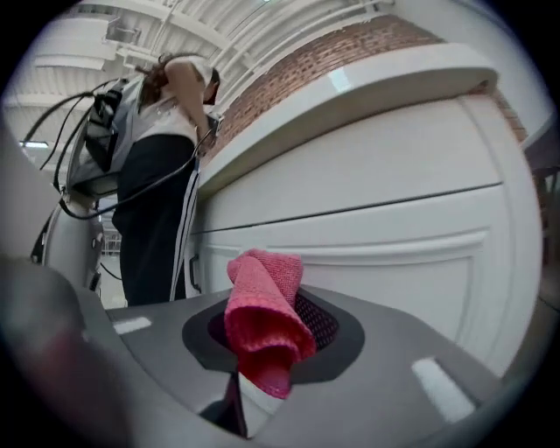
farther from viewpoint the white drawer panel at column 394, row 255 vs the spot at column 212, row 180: the spot at column 212, row 180
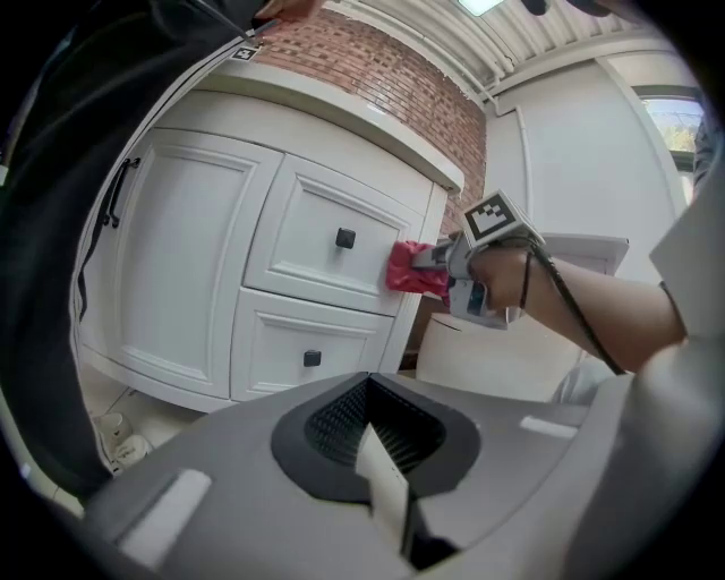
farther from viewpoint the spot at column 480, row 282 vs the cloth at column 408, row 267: the cloth at column 408, row 267
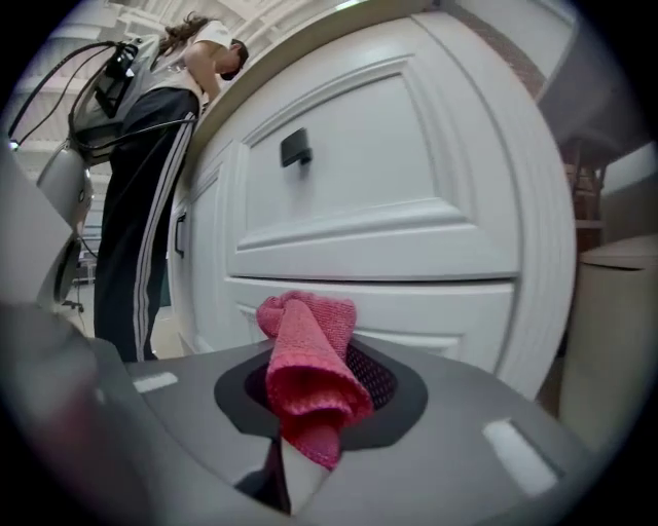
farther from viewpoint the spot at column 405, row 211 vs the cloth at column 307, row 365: the spot at column 405, row 211
